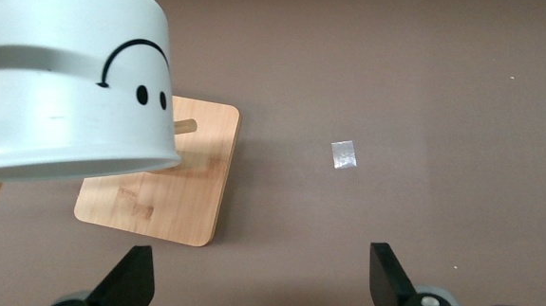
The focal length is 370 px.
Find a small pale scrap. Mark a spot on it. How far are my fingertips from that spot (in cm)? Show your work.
Where the fingertips would meet: pixel (263, 252), depth ≈ 16.4 cm
Small pale scrap: pixel (344, 154), depth ≈ 41.6 cm
Forward = object depth - fingertip depth = 41.6 - 16.4 = 25.2 cm
Right of the fingertips ≈ 7.5 cm
Down from the fingertips ≈ -1.6 cm
Total distance = √(forward² + right² + down²) = √(25.2² + 7.5² + (-1.6)²) = 26.3 cm
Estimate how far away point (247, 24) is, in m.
0.469
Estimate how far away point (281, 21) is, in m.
0.467
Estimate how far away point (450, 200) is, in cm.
39.4
